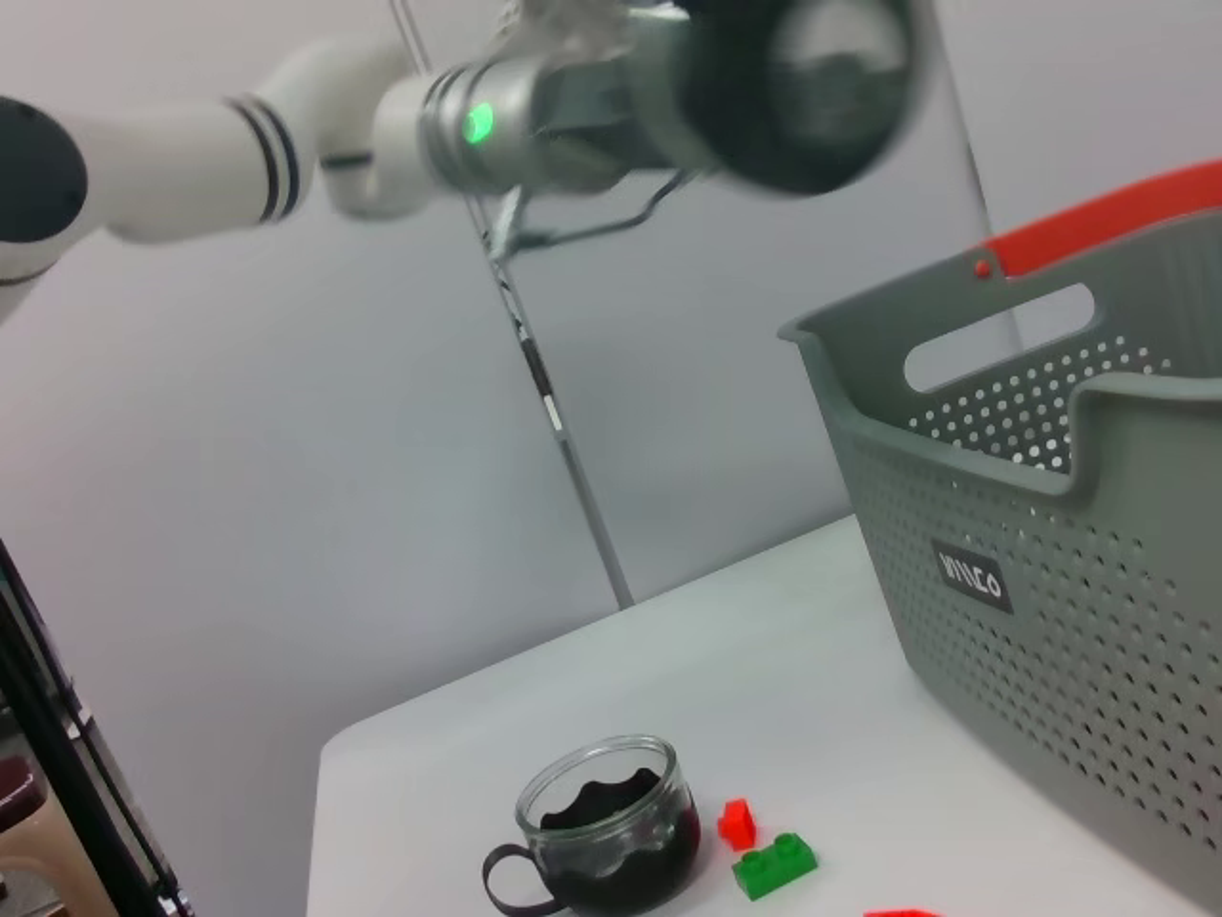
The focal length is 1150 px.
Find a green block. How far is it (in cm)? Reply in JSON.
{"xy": [770, 868], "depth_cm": 48.1}
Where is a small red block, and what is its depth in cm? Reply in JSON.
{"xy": [736, 826], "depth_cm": 51.6}
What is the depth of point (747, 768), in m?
0.582
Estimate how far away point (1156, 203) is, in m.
0.617
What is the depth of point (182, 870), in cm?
88.0
